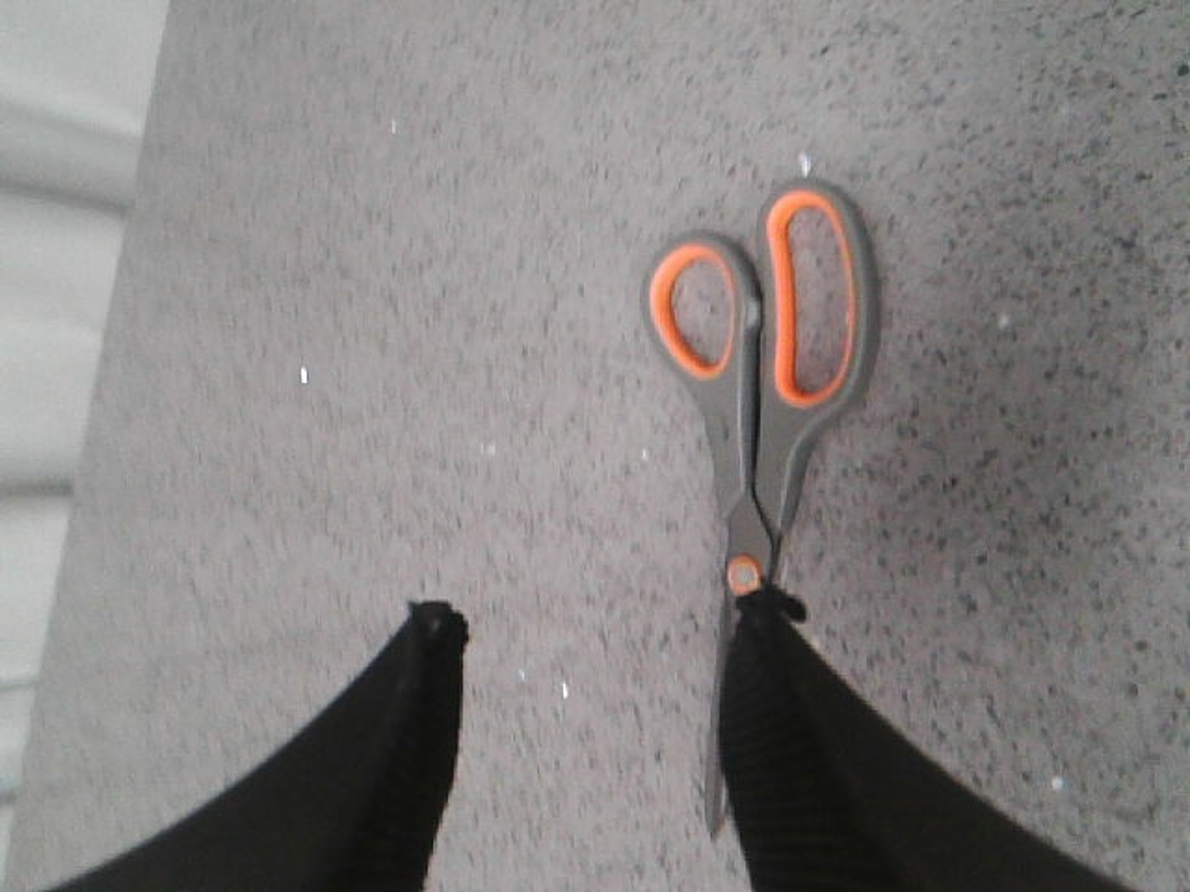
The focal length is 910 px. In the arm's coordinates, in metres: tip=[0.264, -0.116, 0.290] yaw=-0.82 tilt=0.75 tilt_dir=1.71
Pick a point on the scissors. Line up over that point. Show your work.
Scissors: pixel (766, 422)
Going straight down, the gripper lands at: (950, 564)
Error right in the image ~ -0.052 m
Error up in the image ~ 0.038 m
Image right, in the arm's axes = (cos(yaw), sin(yaw)) = (cos(-0.82), sin(-0.82)) = (0.682, -0.731)
Image up, in the arm's axes = (-sin(yaw), cos(yaw)) = (0.731, 0.682)
Move = error right * image right + error up * image up = -0.052 * (0.682, -0.731) + 0.038 * (0.731, 0.682) = (-0.008, 0.064) m
New position = tip + move = (0.264, -0.116) + (-0.008, 0.064) = (0.256, -0.052) m
Length of the move = sqrt((-0.008)**2 + 0.064**2) = 0.064 m
Lined up to begin with (within 0.02 m)? 0.064 >= 0.02, so no
